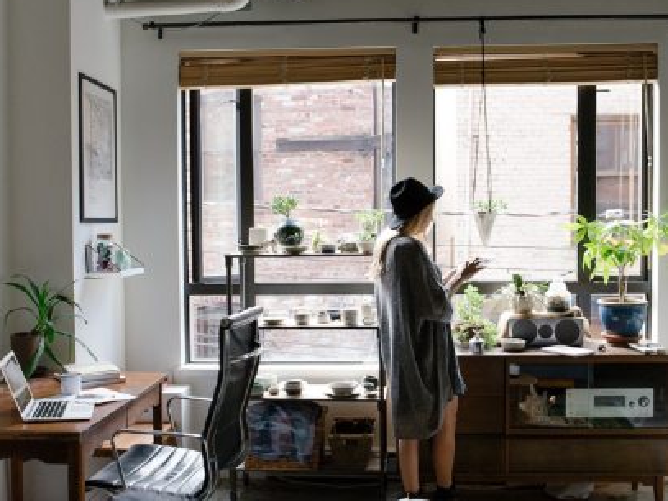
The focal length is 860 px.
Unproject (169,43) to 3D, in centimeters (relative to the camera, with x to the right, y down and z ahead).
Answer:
(-87, -110, 457)

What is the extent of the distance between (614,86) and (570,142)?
1.22 feet

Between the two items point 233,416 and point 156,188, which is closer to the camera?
point 233,416

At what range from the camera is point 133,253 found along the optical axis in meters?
4.60

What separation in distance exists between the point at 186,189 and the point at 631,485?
2816 mm

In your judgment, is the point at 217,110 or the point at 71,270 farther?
the point at 217,110

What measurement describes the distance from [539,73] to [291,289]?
1746 millimetres

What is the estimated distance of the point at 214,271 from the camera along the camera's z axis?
4.80 meters

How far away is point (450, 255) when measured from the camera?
15.1 ft

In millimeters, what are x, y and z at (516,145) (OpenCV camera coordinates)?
(986, -568, 4651)

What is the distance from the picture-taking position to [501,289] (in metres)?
4.54

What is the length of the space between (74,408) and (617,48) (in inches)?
126

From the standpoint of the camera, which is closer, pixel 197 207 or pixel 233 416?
pixel 233 416

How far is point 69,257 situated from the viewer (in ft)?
12.7

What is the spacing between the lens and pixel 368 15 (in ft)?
14.8

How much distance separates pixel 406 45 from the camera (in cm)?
450

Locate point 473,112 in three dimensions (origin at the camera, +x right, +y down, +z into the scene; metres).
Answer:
(0.75, -0.74, 4.63)

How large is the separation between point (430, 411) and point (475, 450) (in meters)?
0.44

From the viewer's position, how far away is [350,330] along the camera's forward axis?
15.4 ft

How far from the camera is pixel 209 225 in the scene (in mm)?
4788

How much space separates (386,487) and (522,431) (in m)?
0.73
